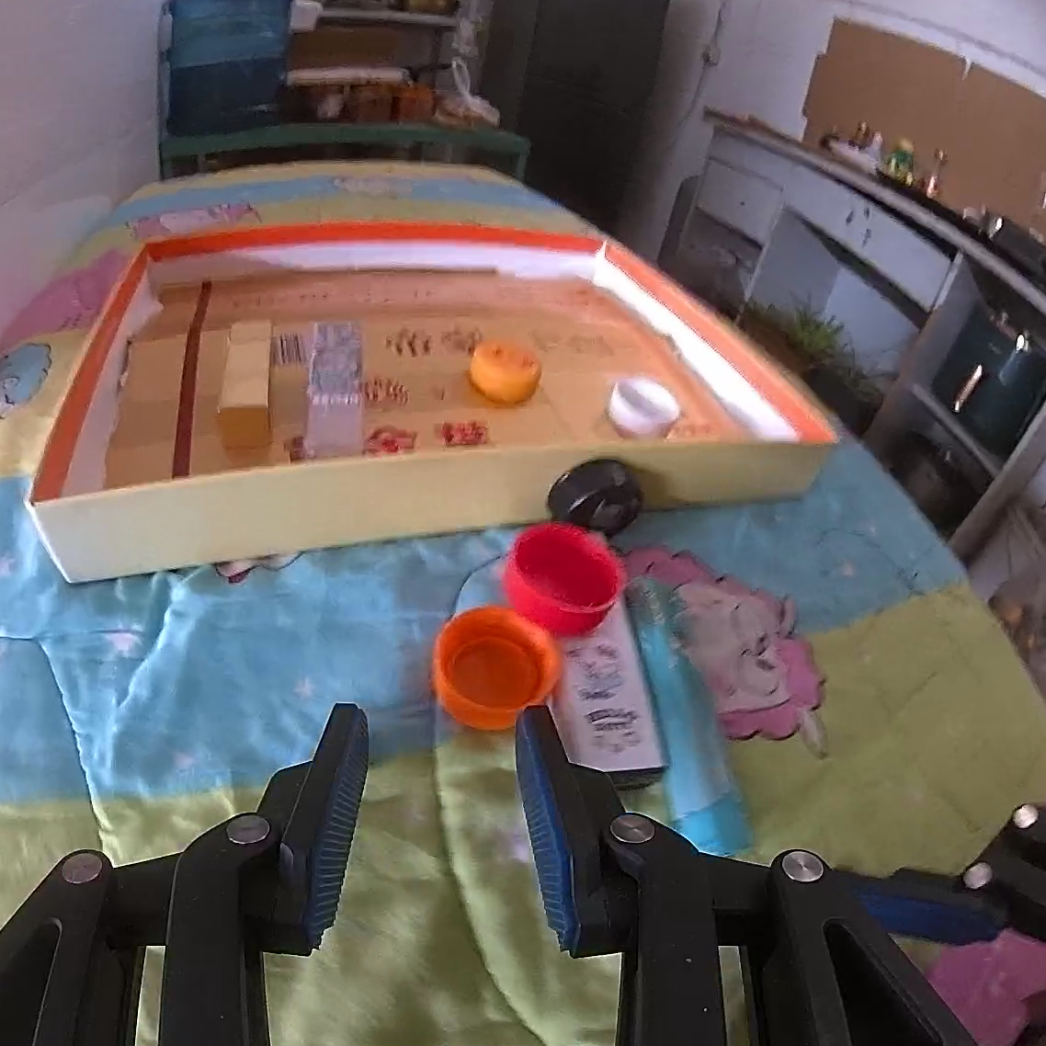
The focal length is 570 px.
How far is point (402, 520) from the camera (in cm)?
16.4
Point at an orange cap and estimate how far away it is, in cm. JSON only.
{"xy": [495, 668], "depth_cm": 14.1}
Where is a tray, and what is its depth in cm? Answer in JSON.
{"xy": [365, 524], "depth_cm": 16.1}
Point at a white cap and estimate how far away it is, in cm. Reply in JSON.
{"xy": [642, 406], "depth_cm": 22.6}
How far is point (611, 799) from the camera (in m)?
0.086
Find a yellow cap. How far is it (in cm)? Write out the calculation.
Location: (505, 369)
Edges: (468, 362), (537, 385)
Span in pixels = √((537 - 468)² + (385 - 362)²) = 73 px
Actual span ≈ 3.0 cm
Depth = focal length · actual span / span in pixels = 570 · 3.0 / 73 = 23.4 cm
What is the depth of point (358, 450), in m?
0.170
